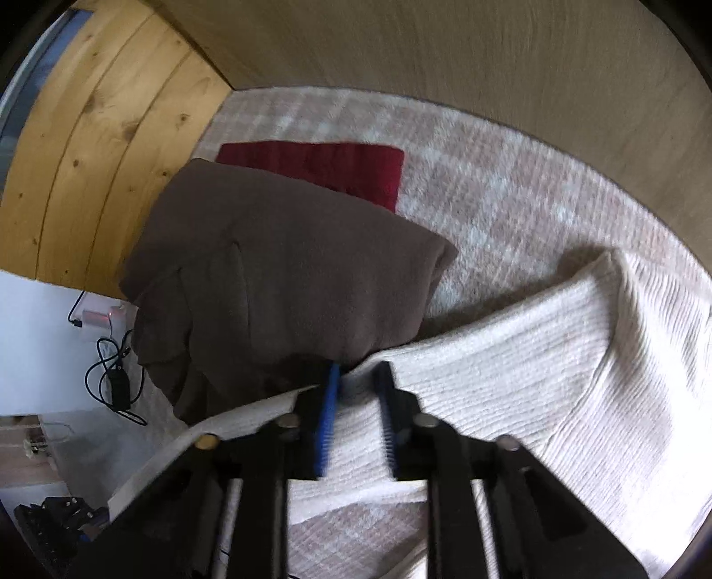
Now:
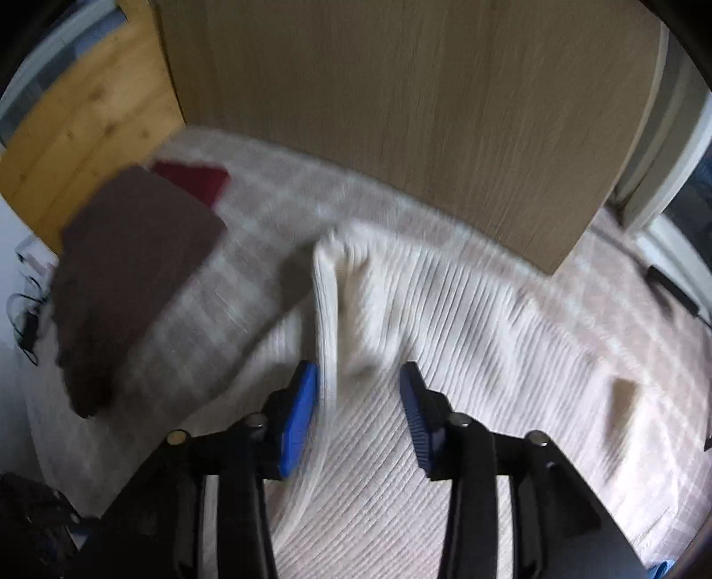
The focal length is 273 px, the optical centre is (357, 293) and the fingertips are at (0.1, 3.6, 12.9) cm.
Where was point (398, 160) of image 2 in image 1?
[640, 161]
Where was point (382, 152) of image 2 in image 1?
[624, 146]
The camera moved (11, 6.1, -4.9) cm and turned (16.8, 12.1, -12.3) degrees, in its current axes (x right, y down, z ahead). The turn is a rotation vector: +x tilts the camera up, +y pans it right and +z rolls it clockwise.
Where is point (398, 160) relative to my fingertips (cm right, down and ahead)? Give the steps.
Same point in image 1: (640, 161)
Lens distortion: too large to triangulate
Depth by eye ≈ 15.2 cm
Right of the camera ≈ 2.5 cm
Down from the camera ≈ -8.2 cm
Offset = (right, down, depth) − fingertips = (2.5, -8.2, 15.2) − (0.1, 3.6, 12.9) = (2.4, -11.8, 2.3) cm
Would the fingertips close on that exact spot? no
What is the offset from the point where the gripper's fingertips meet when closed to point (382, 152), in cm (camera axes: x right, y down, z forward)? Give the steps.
Same point in image 1: (624, 146)
Lens distortion: too large to triangulate
Depth by eye ≈ 15.3 cm
Right of the camera ≈ 1.5 cm
Down from the camera ≈ -8.8 cm
Offset = (right, down, depth) − fingertips = (1.5, -8.8, 15.3) − (0.1, 3.6, 12.9) = (1.4, -12.4, 2.4) cm
Would the fingertips close on that exact spot? no
